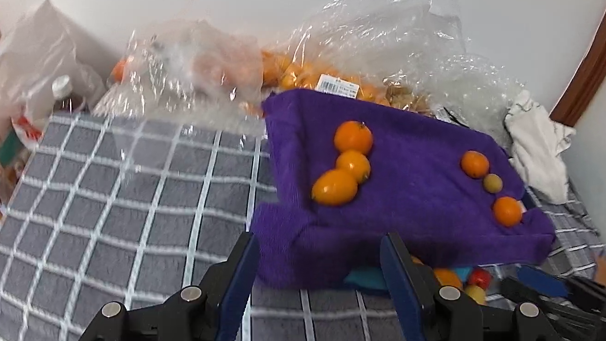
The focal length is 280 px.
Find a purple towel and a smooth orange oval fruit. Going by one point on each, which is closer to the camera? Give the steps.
Purple towel: pixel (417, 192), depth: about 30.2 cm
Smooth orange oval fruit: pixel (336, 186), depth: about 24.2 cm
Depths: 24.2 < 30.2
Closer to the camera: smooth orange oval fruit
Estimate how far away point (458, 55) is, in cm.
43.1
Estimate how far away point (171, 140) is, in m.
0.255
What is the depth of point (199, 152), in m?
0.258
